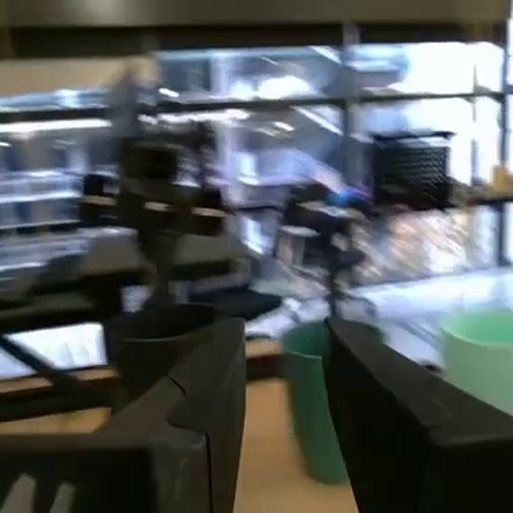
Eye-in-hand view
How far do I shift left or right to line up with the green cup at x=327, y=468, in mm? Answer: 46 mm right
For the fingers to point straight at the light turquoise mug, how much horizontal and vertical travel is needed, in mm? Answer: 168 mm right / 117 mm down
How far must you still advance to be level with the light turquoise mug, in mm? Answer: About 182 mm
